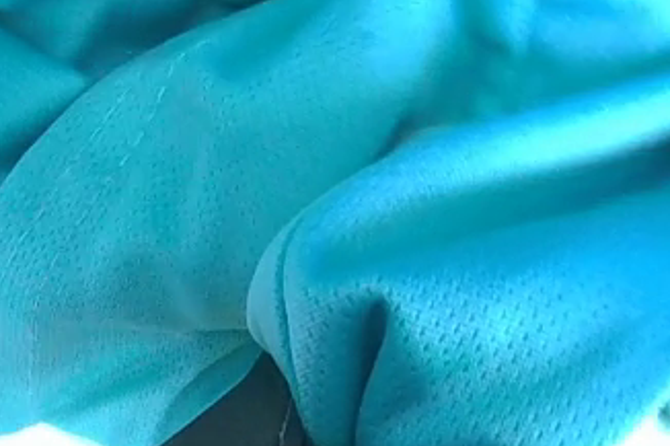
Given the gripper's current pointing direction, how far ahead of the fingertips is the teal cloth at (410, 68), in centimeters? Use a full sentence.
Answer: Projected onto the approach axis, the distance from the fingertips to the teal cloth at (410, 68) comes to 0.6 cm.
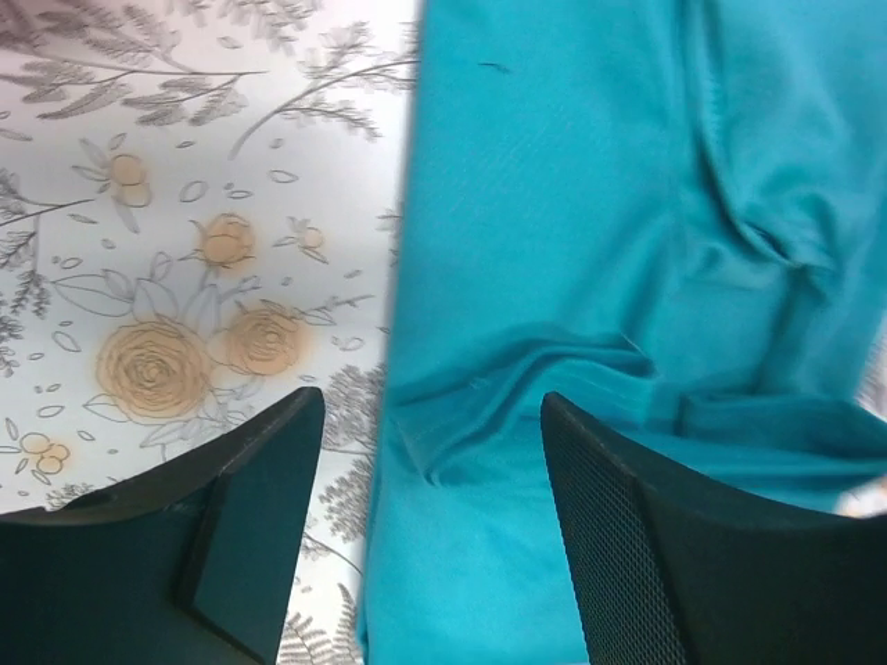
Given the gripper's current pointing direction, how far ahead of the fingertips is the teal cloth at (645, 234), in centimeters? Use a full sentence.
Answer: Projected onto the approach axis, the distance from the fingertips to the teal cloth at (645, 234) comes to 8.8 cm.
